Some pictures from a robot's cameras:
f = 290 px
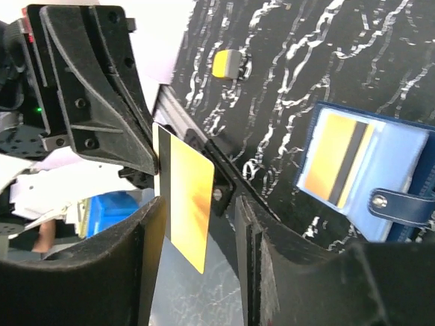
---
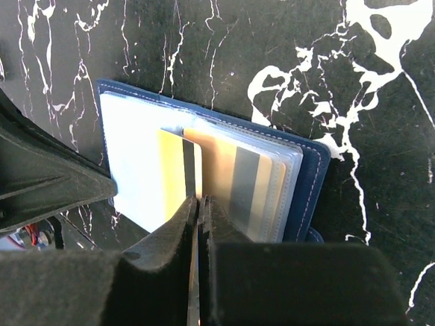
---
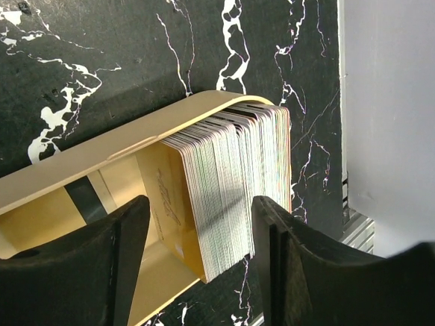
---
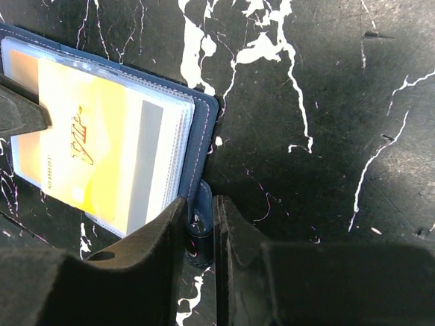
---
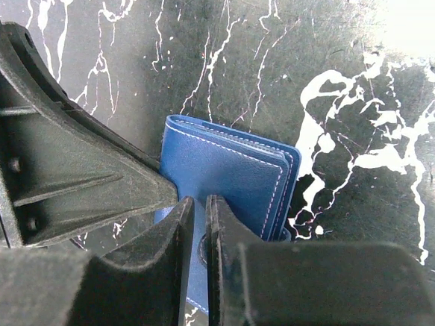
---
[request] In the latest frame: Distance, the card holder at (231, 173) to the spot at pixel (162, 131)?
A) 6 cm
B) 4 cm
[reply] A
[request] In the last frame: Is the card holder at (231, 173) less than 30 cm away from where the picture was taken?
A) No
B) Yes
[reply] B
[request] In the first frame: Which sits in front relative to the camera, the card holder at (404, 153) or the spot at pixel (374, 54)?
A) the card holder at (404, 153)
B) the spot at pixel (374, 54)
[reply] A
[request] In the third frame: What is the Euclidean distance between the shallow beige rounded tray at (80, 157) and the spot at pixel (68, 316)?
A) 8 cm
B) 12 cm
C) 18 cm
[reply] A
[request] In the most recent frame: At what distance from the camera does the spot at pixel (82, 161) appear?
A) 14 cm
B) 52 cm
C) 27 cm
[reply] A
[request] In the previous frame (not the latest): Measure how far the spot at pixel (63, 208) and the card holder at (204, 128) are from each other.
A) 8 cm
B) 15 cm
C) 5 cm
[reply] B
